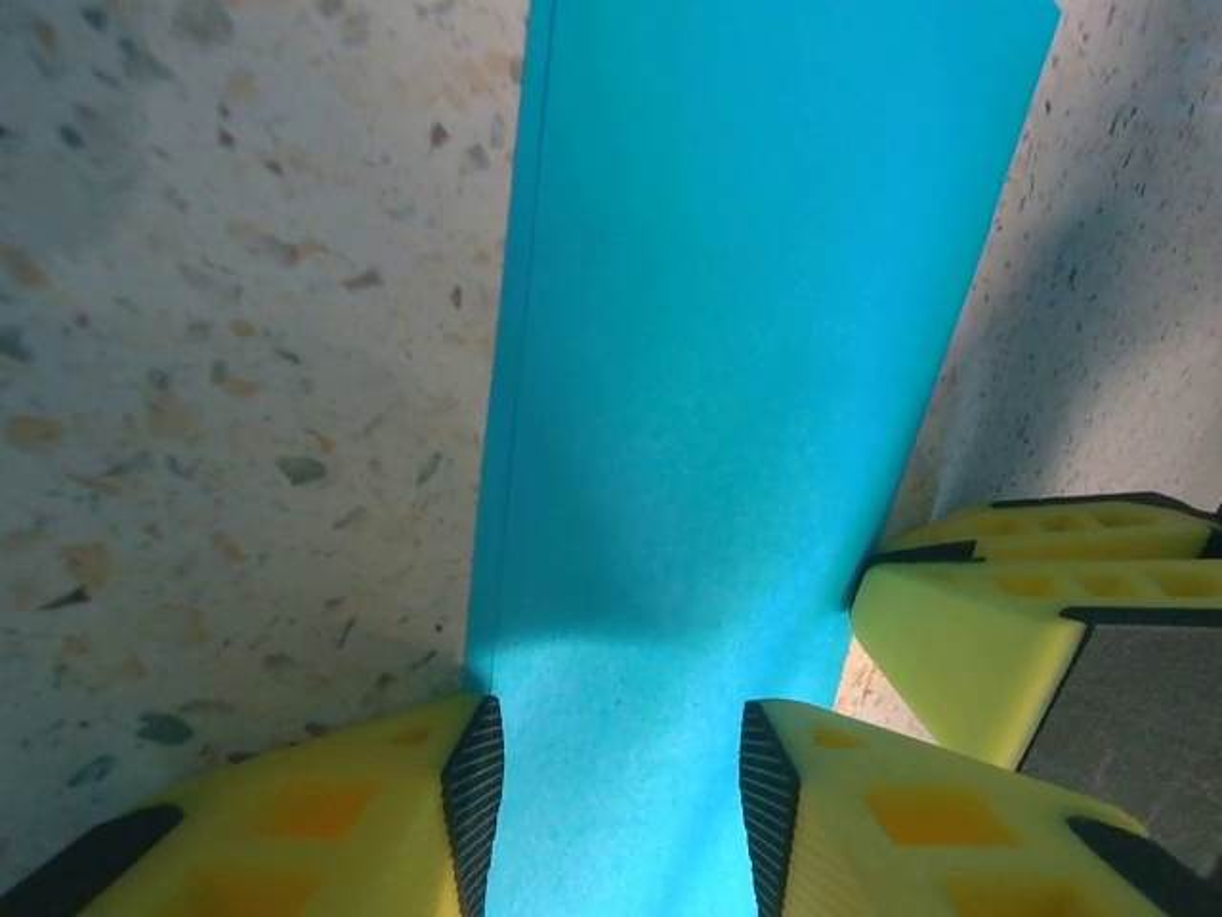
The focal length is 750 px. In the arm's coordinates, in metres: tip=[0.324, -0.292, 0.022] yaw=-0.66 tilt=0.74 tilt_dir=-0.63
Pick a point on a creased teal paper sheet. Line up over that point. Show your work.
Creased teal paper sheet: pixel (757, 186)
Where the gripper would land: (563, 681)
Error right in the picture ≈ 0.031 m
Error up in the picture ≈ 0.061 m
Picture right, in the arm's axes = (cos(yaw), sin(yaw)) = (cos(-0.66), sin(-0.66)) = (0.790, -0.613)
Picture up, in the arm's axes = (-sin(yaw), cos(yaw)) = (0.613, 0.790)
Move = error right × picture right + error up × picture up = 0.031 × (0.790, -0.613) + 0.061 × (0.613, 0.790) = (0.062, 0.029) m
Goal = tip + move = (0.324, -0.292) + (0.062, 0.029) = (0.386, -0.263) m
Distance to move = √(0.062² + 0.029²) = 0.068 m
Already lined up (within 0.02 m)? 0.068 ≥ 0.02, so no
